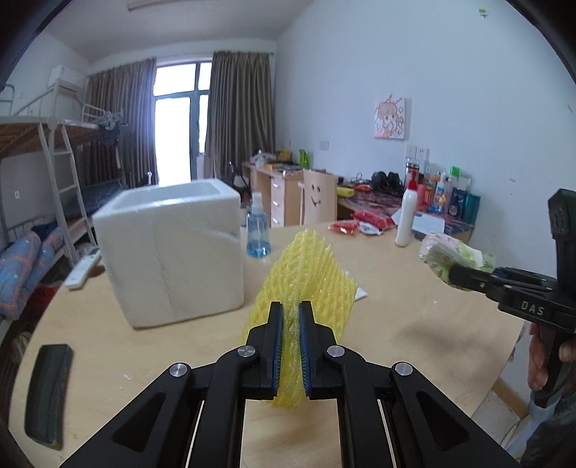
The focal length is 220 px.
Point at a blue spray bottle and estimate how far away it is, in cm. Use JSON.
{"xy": [258, 230], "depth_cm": 42.9}
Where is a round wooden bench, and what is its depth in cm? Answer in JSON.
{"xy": [414, 299], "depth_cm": 32.7}
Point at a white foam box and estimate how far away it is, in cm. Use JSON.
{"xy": [169, 248], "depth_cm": 21.9}
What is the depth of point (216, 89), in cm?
267.8
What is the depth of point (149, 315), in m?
0.237
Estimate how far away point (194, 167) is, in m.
3.256
